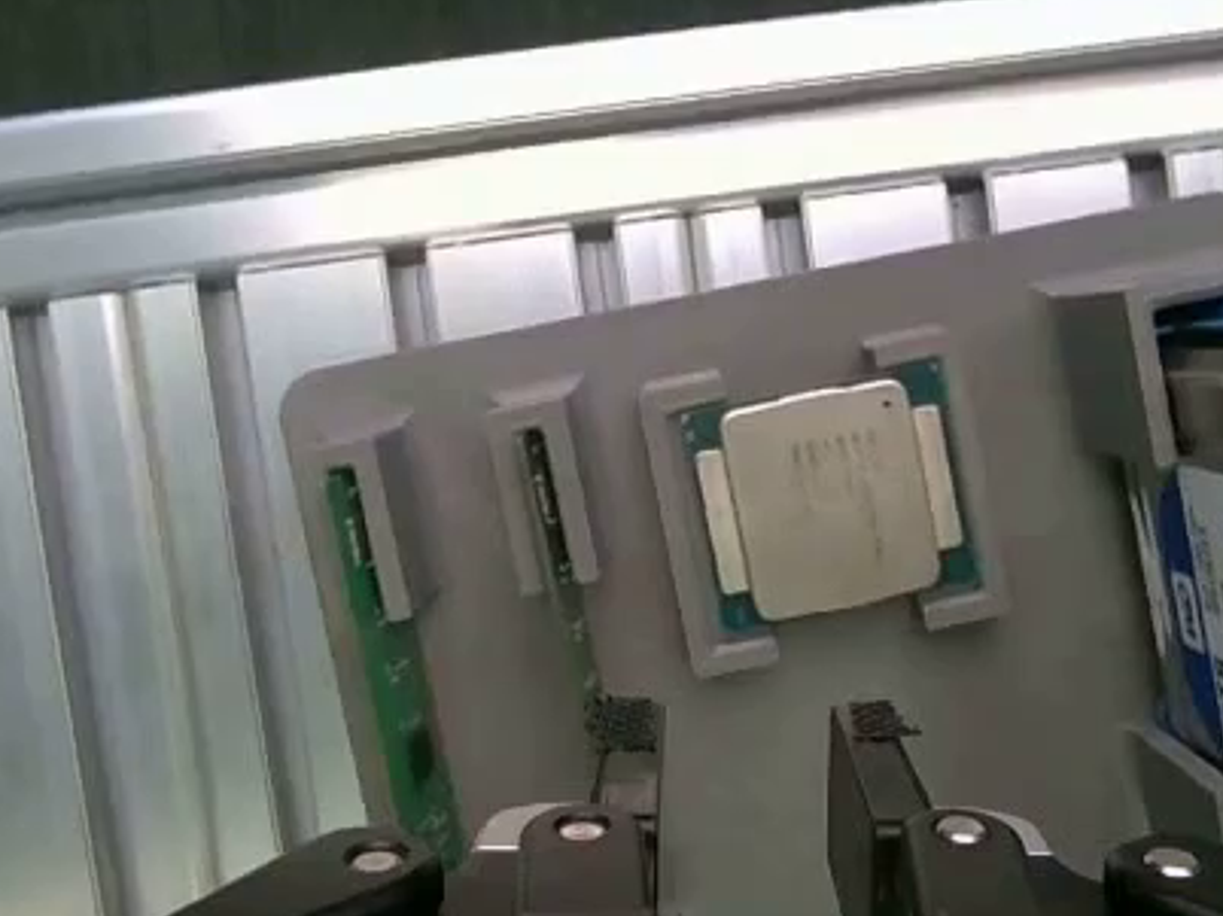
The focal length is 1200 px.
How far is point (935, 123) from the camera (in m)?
0.26
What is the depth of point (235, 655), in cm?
25.1
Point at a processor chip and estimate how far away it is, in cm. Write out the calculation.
Pixel: (822, 464)
Edges: (810, 392), (852, 604)
Size in the image = sqrt((852 - 810)^2 + (604 - 392)^2) = 216 px
Actual size: about 4.3 cm
Distance = focal length * actual size / size in the image = 1200 * 4.3 / 216 = 23.9 cm
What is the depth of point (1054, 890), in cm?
10.4
